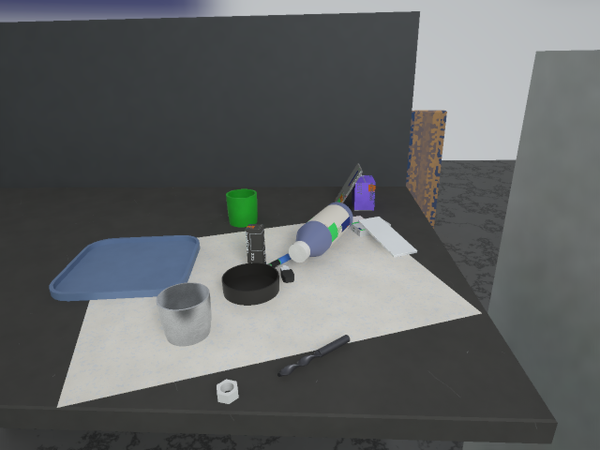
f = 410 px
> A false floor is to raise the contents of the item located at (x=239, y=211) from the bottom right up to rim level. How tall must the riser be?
2 inches.
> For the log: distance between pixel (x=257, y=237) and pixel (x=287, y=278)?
3 inches.
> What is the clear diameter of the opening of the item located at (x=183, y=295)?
2 inches.
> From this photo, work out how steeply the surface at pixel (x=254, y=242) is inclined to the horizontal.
90 deg.
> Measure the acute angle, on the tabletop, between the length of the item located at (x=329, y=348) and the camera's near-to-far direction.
53 deg.
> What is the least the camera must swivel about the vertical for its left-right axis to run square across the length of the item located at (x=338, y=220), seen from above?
27 deg.
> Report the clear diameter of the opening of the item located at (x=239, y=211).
2 inches.
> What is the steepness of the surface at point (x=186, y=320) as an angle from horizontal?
88 deg.
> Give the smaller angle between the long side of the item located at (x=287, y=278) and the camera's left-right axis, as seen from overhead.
75 deg.
